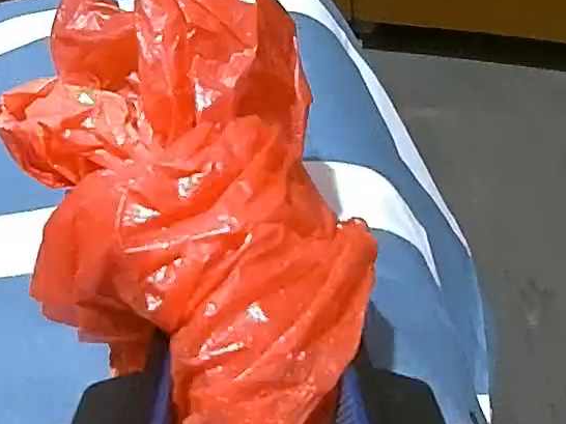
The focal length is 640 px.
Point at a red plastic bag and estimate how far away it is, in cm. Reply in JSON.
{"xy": [195, 229], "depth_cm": 11.0}
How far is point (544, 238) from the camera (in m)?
0.768
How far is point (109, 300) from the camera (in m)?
0.111
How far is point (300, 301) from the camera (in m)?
0.106
